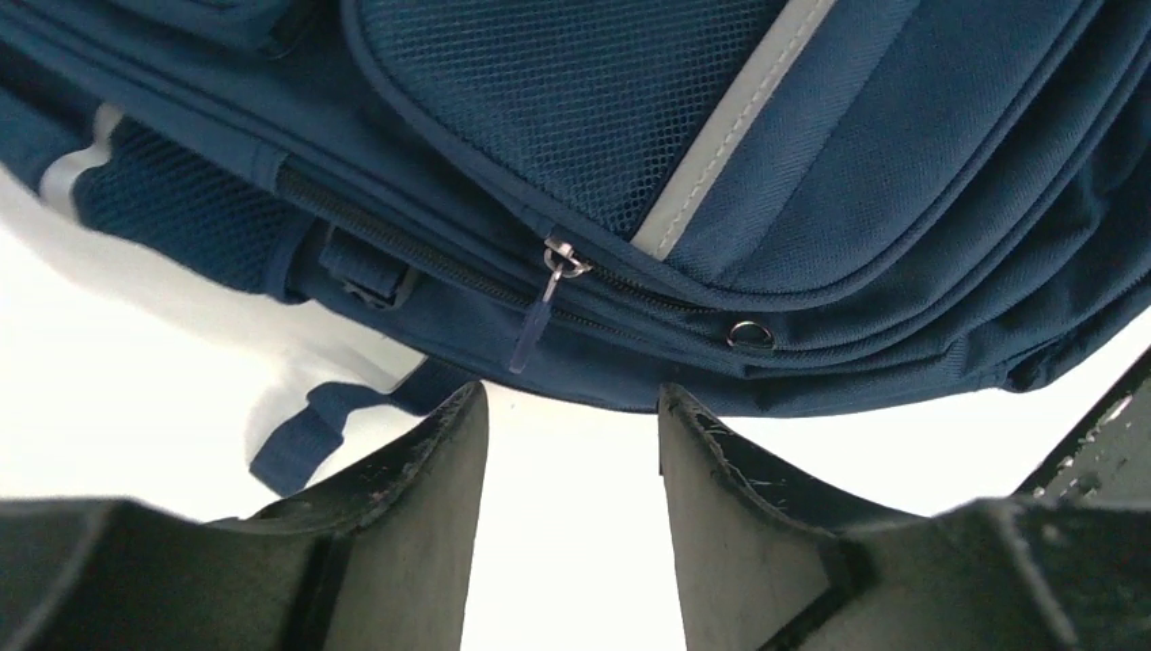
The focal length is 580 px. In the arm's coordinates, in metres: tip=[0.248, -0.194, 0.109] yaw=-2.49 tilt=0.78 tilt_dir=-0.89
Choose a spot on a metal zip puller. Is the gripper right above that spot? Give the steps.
Metal zip puller: pixel (561, 261)
Going straight down, the gripper lands at: (575, 374)
Error right in the image ≈ -0.003 m
Error up in the image ≈ 0.035 m
Image right, in the arm's axes = (cos(yaw), sin(yaw)) = (cos(-2.49), sin(-2.49)) = (-0.795, -0.606)
Image up, in the arm's axes = (-sin(yaw), cos(yaw)) = (0.606, -0.795)
Move = error right · image right + error up · image up = -0.003 · (-0.795, -0.606) + 0.035 · (0.606, -0.795) = (0.024, -0.026) m
New position = tip + move = (0.248, -0.194) + (0.024, -0.026) = (0.272, -0.220) m
Length of the move = √(0.024² + (-0.026)²) = 0.035 m
Lined up (within 0.02 m)? 0.035 ≥ 0.02, so no
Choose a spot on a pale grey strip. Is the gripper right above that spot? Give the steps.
Pale grey strip: pixel (772, 57)
Going straight down, the gripper lands at: (575, 374)
Error right in the image ≈ 0.049 m
Error up in the image ≈ 0.084 m
Image right, in the arm's axes = (cos(yaw), sin(yaw)) = (cos(-2.49), sin(-2.49)) = (-0.795, -0.606)
Image up, in the arm's axes = (-sin(yaw), cos(yaw)) = (0.606, -0.795)
Move = error right · image right + error up · image up = 0.049 · (-0.795, -0.606) + 0.084 · (0.606, -0.795) = (0.012, -0.096) m
New position = tip + move = (0.248, -0.194) + (0.012, -0.096) = (0.260, -0.290) m
Length of the move = √(0.012² + (-0.096)²) = 0.097 m
Lined up (within 0.02 m)? 0.097 ≥ 0.02, so no
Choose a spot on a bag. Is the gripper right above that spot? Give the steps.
Bag: pixel (781, 204)
Going straight down, the gripper lands at: (575, 374)
Error right in the image ≈ 0.052 m
Error up in the image ≈ 0.048 m
Image right, in the arm's axes = (cos(yaw), sin(yaw)) = (cos(-2.49), sin(-2.49)) = (-0.795, -0.606)
Image up, in the arm's axes = (-sin(yaw), cos(yaw)) = (0.606, -0.795)
Move = error right · image right + error up · image up = 0.052 · (-0.795, -0.606) + 0.048 · (0.606, -0.795) = (-0.012, -0.070) m
New position = tip + move = (0.248, -0.194) + (-0.012, -0.070) = (0.236, -0.264) m
Length of the move = √((-0.012)² + (-0.070)²) = 0.071 m
Lined up (within 0.02 m)? 0.071 ≥ 0.02, so no
